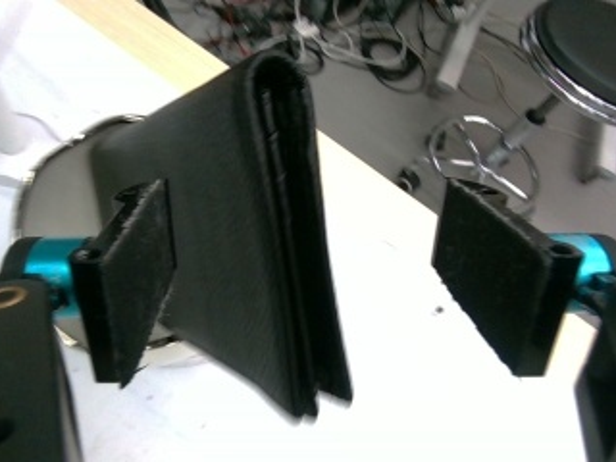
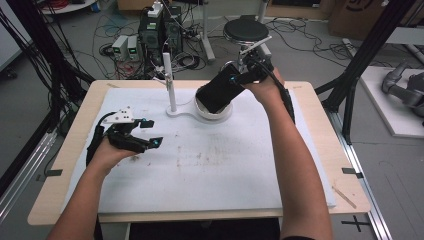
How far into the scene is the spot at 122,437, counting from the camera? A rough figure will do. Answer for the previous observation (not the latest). 239mm.
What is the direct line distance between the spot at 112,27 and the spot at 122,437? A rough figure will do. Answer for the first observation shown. 367mm.
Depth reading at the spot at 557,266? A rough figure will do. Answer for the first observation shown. 72mm.
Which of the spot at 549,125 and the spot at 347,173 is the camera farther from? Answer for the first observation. The spot at 549,125.
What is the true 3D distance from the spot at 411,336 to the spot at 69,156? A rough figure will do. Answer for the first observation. 259mm.
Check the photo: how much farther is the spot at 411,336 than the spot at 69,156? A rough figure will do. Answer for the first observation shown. 101mm.
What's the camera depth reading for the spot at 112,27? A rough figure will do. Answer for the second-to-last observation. 393mm.
